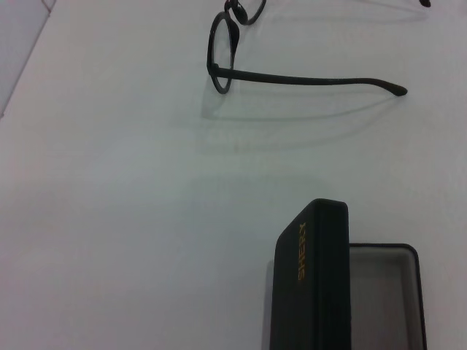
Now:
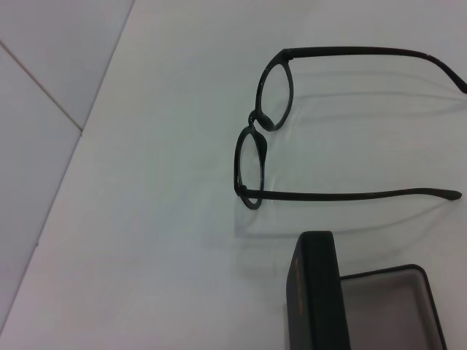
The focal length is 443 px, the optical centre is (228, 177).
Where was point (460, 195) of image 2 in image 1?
[405, 91]
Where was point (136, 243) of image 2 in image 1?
[105, 119]
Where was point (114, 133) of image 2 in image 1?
[85, 16]
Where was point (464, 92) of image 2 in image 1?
[424, 6]
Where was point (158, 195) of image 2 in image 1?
[128, 77]
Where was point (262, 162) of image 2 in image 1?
[232, 54]
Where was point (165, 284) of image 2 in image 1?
[132, 155]
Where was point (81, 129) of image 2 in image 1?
[49, 10]
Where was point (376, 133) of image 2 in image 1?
[341, 35]
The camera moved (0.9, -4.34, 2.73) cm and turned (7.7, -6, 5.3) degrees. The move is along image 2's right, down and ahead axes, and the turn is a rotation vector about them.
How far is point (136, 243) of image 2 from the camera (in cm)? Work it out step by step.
In image 1: (105, 119)
Lens distortion: small
Without the rotation = (105, 119) rotated by (-7.7, 6, -5.3) degrees = (152, 189)
Disparity in y = 189 − 243 = -54 px
Pixels from centre = 189 − 177 = 12 px
Depth = (focal length × move down − pixels from centre × move ahead) / disparity = (443 × (-4.34) − 12 × 2.73) / (-54) = (-1922.62 − 32.76) / (-54) = -1955.38 / (-54) = 36.2 cm
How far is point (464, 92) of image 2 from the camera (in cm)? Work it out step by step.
In image 1: (424, 6)
Lens distortion: small
Without the rotation = (424, 6) rotated by (-7.7, 6, -5.3) degrees = (457, 45)
Disparity in y = 45 − 92 = -47 px
Pixels from centre = 45 − 177 = -132 px
Depth = (focal length × move down − pixels from centre × move ahead) / disparity = (443 × (-4.34) − (-132) × 2.73) / (-47) = (-1922.62 − (-360.36)) / (-47) = -1562.26 / (-47) = 33.2 cm
